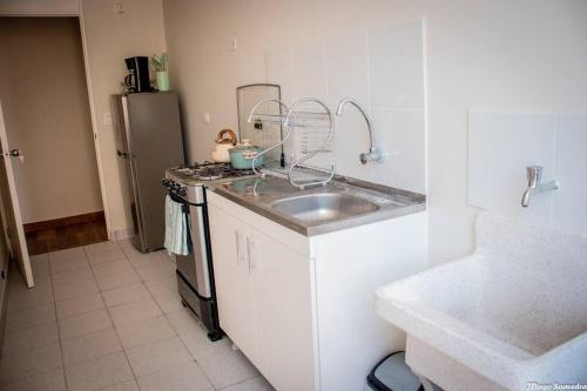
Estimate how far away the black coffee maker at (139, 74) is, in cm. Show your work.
Edges: (138, 56), (138, 92)
Physical size ≈ 30.8 cm
Size in pixels = 92 - 56 = 36 px
Focal length ≈ 500 px
Distance = focal length × physical size / size in pixels = 500 × 30.8 / 36 = 427.8 cm
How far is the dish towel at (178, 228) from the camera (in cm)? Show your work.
Edges: (170, 196), (170, 254)
Physical size ≈ 32.5 cm
Size in pixels = 254 - 196 = 58 px
Distance = focal length × physical size / size in pixels = 500 × 32.5 / 58 = 280.2 cm
